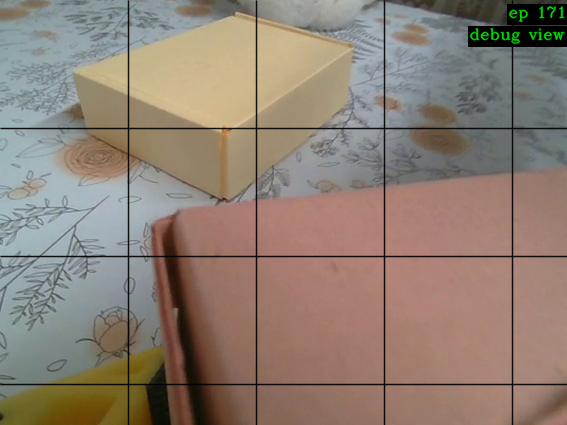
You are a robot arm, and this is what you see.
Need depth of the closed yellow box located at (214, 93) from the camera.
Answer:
around 0.214 m
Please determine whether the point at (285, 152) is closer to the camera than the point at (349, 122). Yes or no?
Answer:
yes
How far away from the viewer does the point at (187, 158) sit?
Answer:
around 0.206 m
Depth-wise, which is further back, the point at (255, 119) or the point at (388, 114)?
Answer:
the point at (388, 114)
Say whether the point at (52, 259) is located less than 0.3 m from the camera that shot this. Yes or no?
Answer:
yes
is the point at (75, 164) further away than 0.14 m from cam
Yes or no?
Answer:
yes
